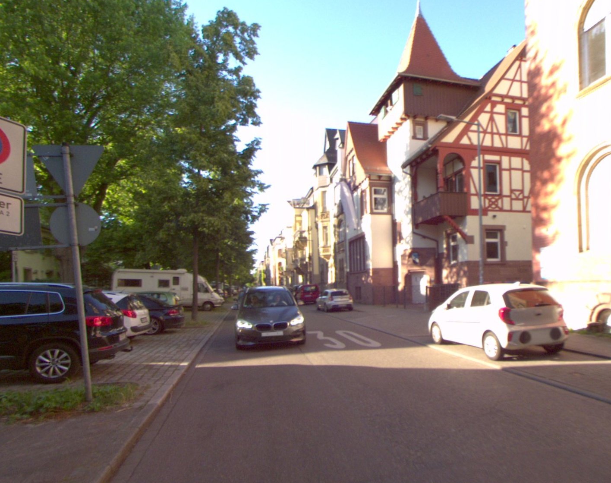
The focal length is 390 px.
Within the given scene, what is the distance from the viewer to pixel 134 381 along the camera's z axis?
770 cm

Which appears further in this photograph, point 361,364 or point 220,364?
point 220,364

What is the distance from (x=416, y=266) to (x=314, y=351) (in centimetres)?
1620

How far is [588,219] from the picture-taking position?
906 centimetres

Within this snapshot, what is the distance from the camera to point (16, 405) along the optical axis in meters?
6.05

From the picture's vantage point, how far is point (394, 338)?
458 inches

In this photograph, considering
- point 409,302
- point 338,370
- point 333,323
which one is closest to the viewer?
point 338,370

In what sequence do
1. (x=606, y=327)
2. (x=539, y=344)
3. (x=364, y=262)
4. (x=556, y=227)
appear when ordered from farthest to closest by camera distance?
(x=364, y=262) → (x=556, y=227) → (x=606, y=327) → (x=539, y=344)

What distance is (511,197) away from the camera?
69.9ft

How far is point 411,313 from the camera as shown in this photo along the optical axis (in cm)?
1888

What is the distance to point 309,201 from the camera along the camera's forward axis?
192 ft

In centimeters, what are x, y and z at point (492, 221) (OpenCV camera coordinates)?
(1069, -120, 2102)

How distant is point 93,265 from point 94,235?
3226 cm

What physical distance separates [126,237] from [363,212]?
768 inches

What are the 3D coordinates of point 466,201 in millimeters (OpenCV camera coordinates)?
(8943, -2242, 20839)

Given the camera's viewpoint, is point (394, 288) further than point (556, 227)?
Yes

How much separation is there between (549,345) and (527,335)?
56 cm

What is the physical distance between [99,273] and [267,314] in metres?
36.1

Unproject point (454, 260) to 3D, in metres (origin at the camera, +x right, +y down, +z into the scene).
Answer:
(9.27, 1.10, 23.07)

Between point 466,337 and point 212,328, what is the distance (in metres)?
12.0

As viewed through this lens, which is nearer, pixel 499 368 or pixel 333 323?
pixel 499 368

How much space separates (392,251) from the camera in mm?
27163

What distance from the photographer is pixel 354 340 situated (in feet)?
38.3
